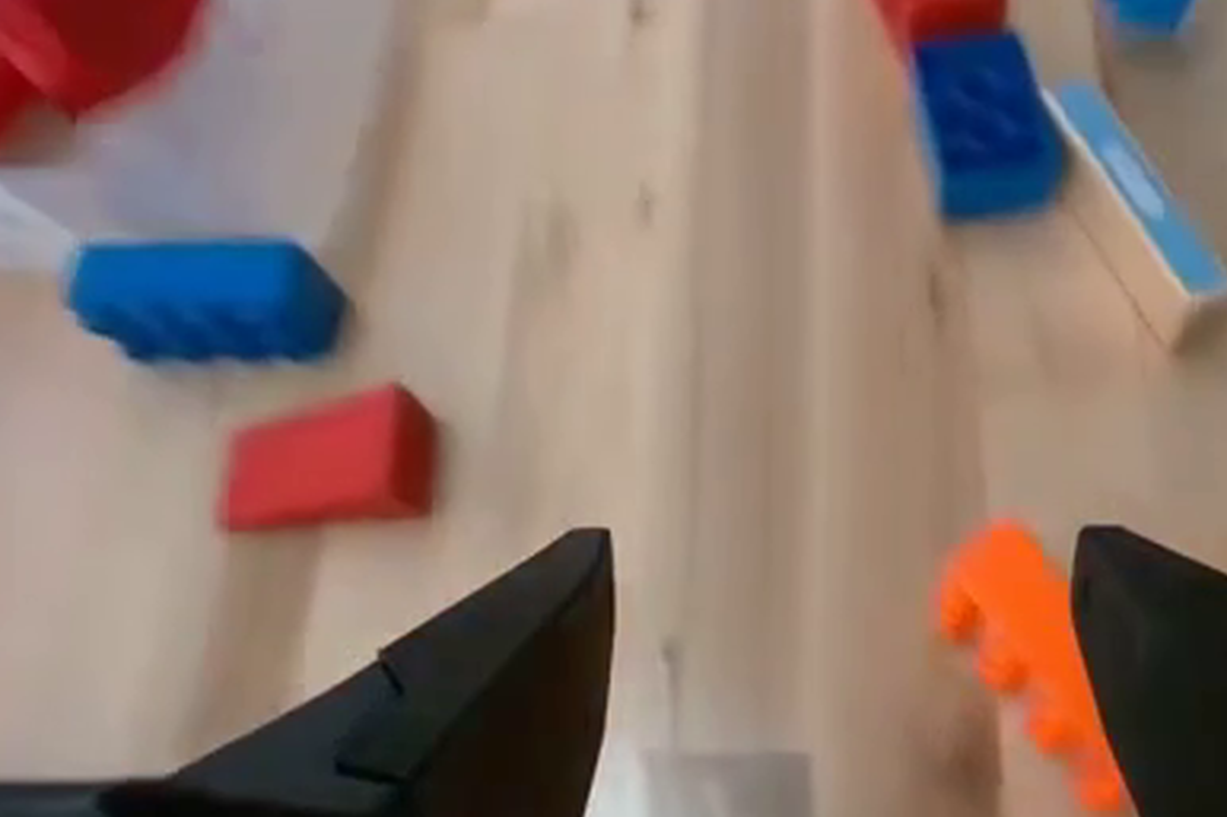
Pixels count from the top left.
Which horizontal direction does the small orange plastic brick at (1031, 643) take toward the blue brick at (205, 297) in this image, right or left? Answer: left
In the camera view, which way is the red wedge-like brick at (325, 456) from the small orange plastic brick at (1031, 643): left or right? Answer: left
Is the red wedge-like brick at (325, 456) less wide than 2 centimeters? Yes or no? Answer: no
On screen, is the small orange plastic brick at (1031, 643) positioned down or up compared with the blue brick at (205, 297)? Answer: down
